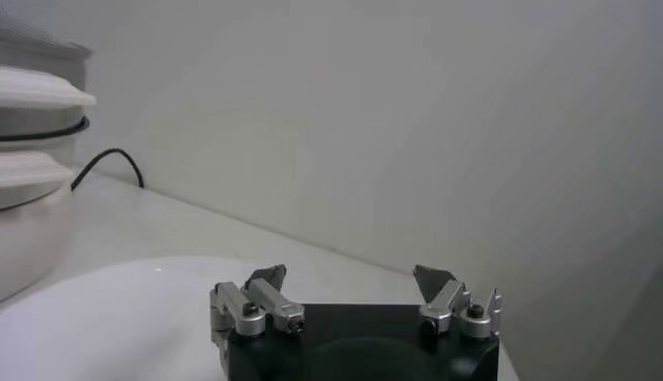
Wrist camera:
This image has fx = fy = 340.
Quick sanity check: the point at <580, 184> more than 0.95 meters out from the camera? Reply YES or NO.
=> NO
